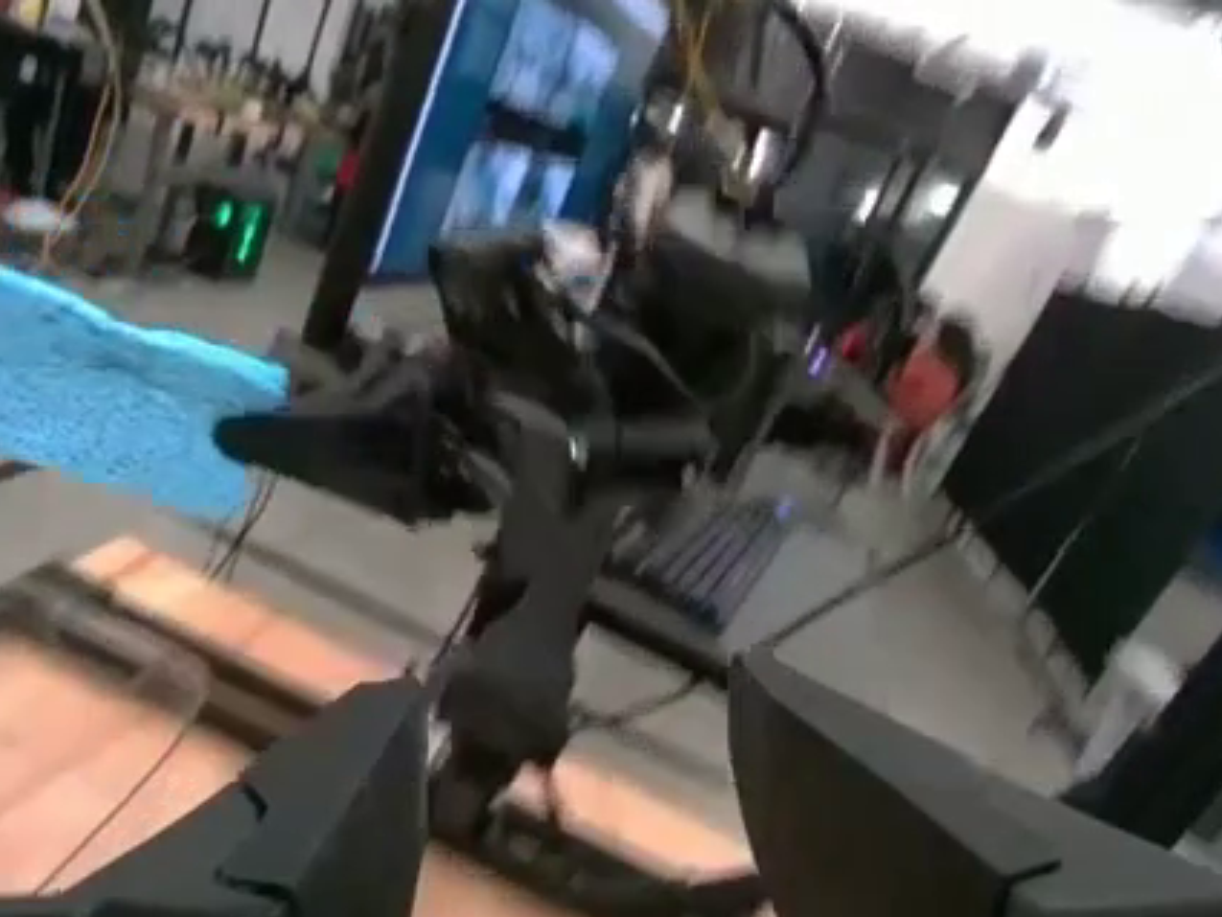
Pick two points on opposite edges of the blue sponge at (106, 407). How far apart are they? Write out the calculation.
Real span ≈ 5.7 cm
Endpoints: (81, 479), (134, 330)
Apparent span = √((134 - 81)² + (479 - 330)²) = 158 px
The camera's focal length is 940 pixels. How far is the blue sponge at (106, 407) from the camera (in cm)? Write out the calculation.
Depth = focal length · real span / apparent span = 940 · 5.7 / 158 = 33.9 cm
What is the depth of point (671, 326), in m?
0.364
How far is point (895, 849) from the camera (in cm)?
6.9
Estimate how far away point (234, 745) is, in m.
0.672
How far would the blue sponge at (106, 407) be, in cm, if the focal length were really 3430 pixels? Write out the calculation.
Depth = focal length · real span / apparent span = 3430 · 5.7 / 158 = 123.7 cm
